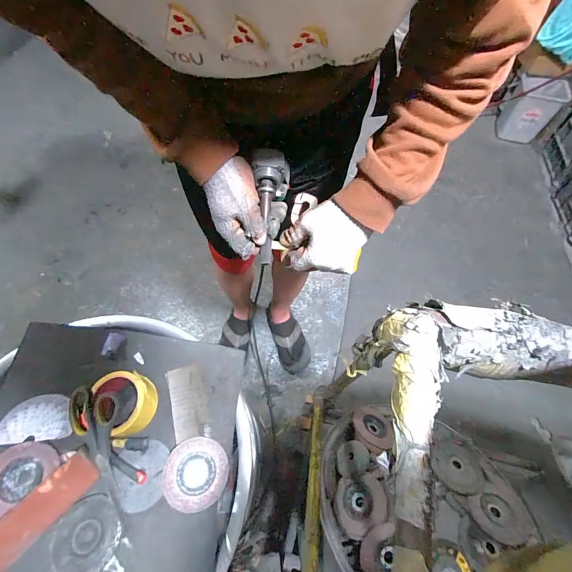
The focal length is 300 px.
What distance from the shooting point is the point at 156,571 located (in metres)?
0.38

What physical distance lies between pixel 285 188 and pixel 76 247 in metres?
0.97

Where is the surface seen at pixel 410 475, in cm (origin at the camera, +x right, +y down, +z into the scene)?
(7.5, 11.4, 17.7)

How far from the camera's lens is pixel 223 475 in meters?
0.44

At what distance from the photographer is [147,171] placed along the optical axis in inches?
48.65

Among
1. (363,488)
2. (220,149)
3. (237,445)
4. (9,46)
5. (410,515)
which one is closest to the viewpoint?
(410,515)

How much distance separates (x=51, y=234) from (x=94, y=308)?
1.248 feet

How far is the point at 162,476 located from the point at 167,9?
0.52m

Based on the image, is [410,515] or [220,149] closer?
[410,515]

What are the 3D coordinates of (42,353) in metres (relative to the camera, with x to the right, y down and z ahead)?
(-0.420, 0.116, 0.511)

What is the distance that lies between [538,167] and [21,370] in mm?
1901

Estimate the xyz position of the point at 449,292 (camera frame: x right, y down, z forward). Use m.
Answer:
(0.574, 0.023, 1.042)

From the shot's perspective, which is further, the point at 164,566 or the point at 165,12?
the point at 164,566

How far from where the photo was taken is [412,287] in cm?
106.1

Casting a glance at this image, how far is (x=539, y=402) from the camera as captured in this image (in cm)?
87.5

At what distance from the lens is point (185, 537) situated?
0.40 m

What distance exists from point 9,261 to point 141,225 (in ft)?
1.45

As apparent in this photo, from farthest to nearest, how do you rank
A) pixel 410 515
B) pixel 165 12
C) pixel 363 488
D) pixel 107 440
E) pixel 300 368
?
pixel 300 368 > pixel 363 488 > pixel 107 440 > pixel 165 12 > pixel 410 515

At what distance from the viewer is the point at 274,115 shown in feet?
1.28

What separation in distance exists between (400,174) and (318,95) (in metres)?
0.15

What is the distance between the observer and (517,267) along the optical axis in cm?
112.1

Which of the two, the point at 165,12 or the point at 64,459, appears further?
the point at 64,459

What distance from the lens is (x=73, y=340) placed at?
0.53m
